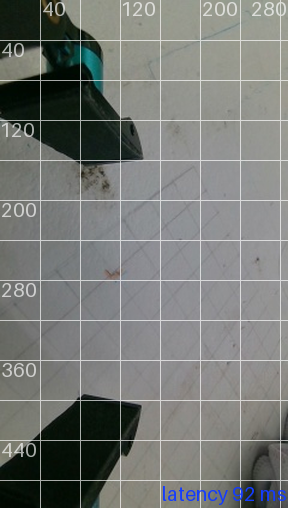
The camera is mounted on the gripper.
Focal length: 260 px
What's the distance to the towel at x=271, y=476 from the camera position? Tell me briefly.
Roughly 19.8 cm.
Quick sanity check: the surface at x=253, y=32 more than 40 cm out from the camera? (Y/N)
N
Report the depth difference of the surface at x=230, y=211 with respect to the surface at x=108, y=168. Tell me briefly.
5.7 cm, approximately.
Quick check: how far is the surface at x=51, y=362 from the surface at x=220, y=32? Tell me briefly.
About 26.4 cm, straight-line.
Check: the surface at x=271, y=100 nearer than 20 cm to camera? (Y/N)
N
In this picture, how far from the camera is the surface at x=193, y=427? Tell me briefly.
17.4 cm, roughly.
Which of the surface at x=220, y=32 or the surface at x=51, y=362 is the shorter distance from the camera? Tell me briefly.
Closer: the surface at x=51, y=362
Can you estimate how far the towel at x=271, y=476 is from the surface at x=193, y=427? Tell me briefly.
Roughly 8.7 cm.
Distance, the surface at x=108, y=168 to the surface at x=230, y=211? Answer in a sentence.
The distance is about 10.6 cm.
